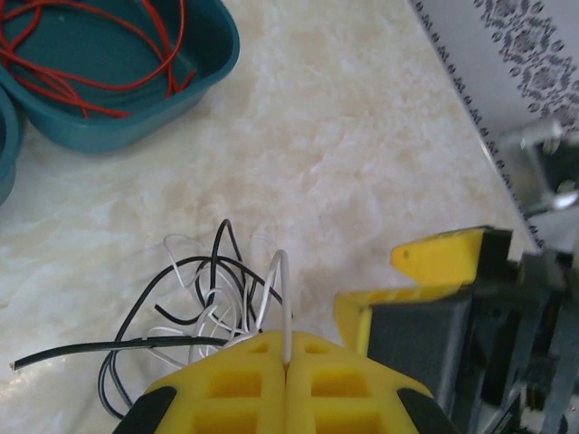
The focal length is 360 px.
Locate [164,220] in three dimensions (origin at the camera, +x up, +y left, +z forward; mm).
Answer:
(0, 92, 274)

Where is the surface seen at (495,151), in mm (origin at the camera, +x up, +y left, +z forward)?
(113, -350, 583)

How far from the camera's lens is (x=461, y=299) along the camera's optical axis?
0.418ft

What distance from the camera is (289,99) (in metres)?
0.36

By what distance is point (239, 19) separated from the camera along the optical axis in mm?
360

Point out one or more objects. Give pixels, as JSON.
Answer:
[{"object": "white cable", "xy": [282, 289]}]

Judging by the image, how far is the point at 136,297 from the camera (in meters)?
0.25

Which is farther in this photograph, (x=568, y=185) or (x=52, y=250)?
(x=52, y=250)

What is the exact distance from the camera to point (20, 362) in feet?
0.69

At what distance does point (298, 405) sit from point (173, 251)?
0.754 ft

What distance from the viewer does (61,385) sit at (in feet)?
0.72

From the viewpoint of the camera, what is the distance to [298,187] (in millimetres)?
341

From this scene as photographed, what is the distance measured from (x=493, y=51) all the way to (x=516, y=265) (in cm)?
45.5

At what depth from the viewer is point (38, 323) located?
22.1 cm

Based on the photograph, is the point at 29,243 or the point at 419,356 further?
the point at 29,243

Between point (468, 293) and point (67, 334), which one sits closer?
point (468, 293)

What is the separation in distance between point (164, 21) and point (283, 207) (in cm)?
19.1

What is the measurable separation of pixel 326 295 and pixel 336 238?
0.06m
